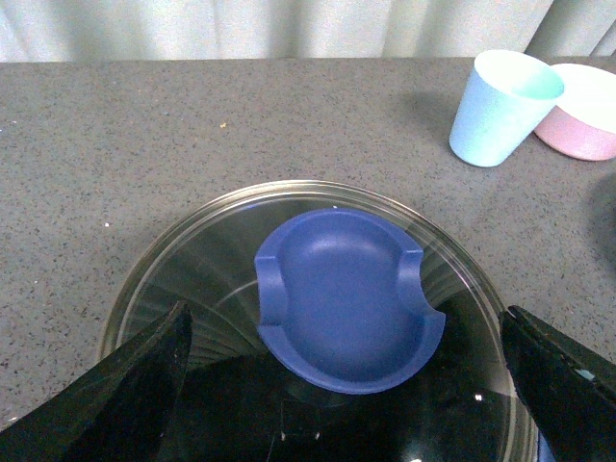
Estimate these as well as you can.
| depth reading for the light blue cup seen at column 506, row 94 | 30 cm |
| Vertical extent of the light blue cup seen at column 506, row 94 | 8 cm |
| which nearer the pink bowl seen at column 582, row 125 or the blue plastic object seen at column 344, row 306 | The blue plastic object |
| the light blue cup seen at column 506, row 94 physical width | 6 cm |
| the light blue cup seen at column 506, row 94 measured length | 10 cm |
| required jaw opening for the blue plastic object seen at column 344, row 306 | 5 cm |
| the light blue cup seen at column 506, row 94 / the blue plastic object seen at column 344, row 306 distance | 26 cm |
